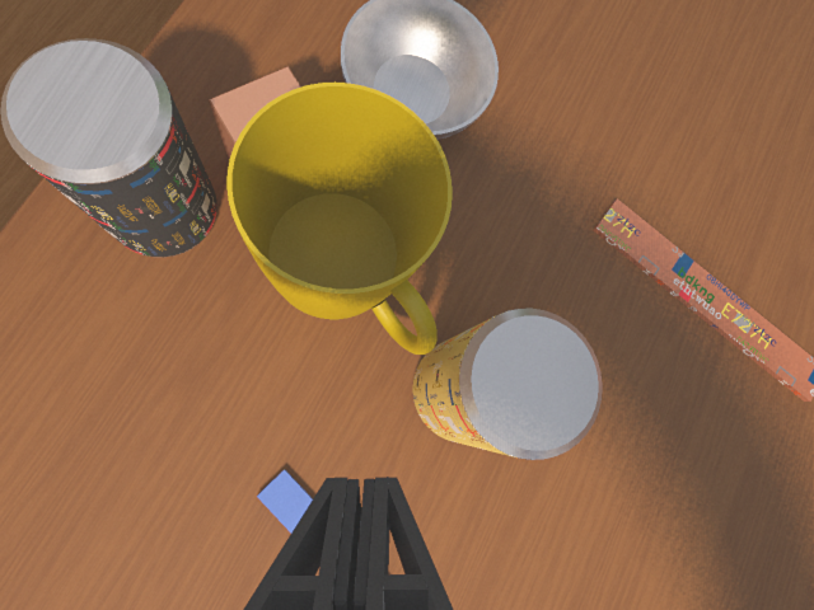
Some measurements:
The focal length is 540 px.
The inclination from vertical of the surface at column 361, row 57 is 45°.
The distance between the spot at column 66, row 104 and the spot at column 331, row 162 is 5.3 inches.
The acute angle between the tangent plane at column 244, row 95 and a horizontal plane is 0°.
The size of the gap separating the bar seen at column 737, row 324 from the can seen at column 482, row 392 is 4.6 inches.
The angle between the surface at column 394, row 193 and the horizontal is 86°.
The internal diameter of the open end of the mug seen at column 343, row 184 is 3.7 inches.
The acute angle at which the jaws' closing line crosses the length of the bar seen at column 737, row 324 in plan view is 38°.
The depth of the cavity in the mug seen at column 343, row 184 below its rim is 4.4 inches.
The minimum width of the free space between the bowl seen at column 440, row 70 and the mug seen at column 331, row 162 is 1.4 inches.
